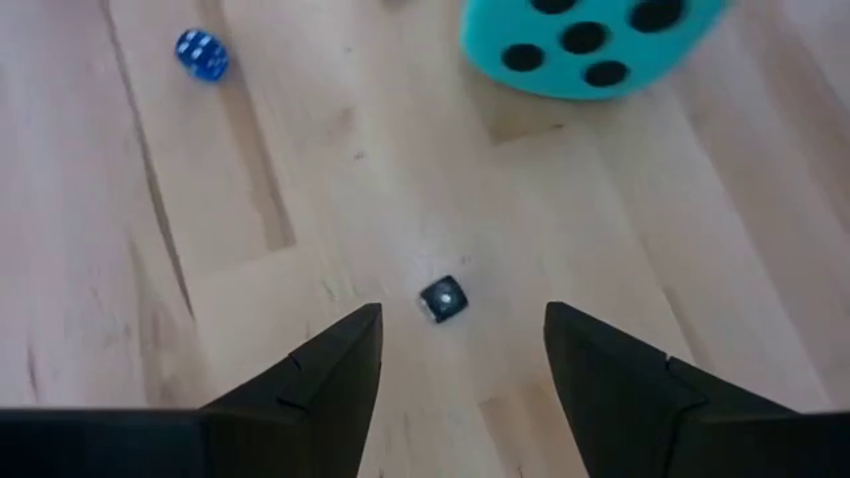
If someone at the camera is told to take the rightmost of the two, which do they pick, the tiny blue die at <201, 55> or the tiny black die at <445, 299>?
the tiny black die
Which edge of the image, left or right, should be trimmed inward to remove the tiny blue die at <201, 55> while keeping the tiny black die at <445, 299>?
left
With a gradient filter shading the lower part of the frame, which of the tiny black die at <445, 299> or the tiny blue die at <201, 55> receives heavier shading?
the tiny black die
